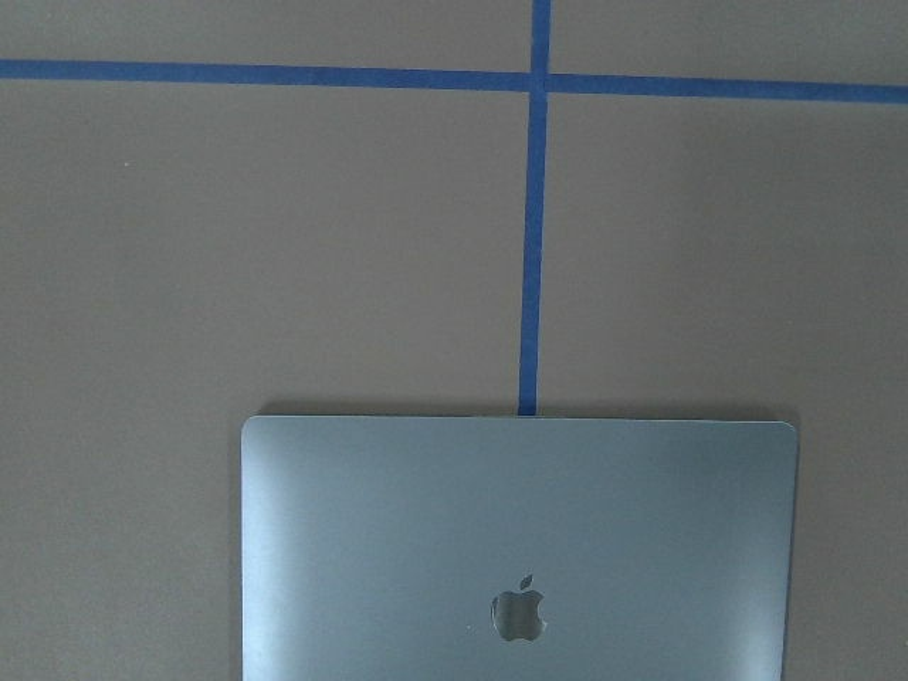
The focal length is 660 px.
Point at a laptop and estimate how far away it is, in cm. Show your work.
Location: (497, 549)
Endpoints: (243, 548), (789, 548)
Apparent size = 789 - 243 = 546 px
Actual size ≈ 30.6 cm
Distance = focal length × actual size / apparent size = 660 × 30.6 / 546 = 37.0 cm
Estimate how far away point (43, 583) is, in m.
0.373
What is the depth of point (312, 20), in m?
0.352
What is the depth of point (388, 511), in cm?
36.4
